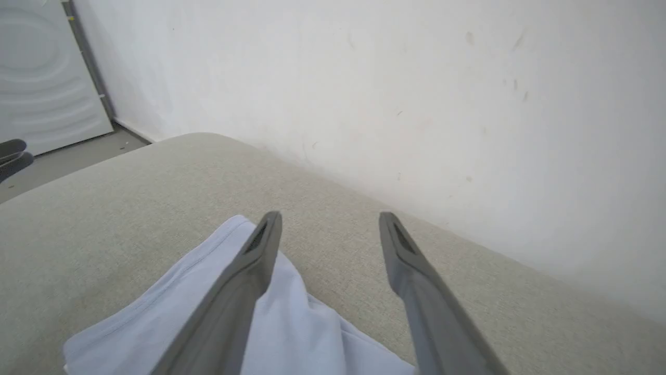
what is distance between point (149, 253) and point (506, 127)
Use millimeters. Tell me briefly. -> Straight-line distance, point (149, 253) to point (506, 127): 531mm.
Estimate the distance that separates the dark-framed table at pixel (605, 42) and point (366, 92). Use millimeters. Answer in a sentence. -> I don't see any dark-framed table in this image.
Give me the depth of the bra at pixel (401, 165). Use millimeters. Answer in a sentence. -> No bra in view, so I can't say.
Find the garment. Give the pixel, then the depth in millimeters. -> (296, 327), 242mm
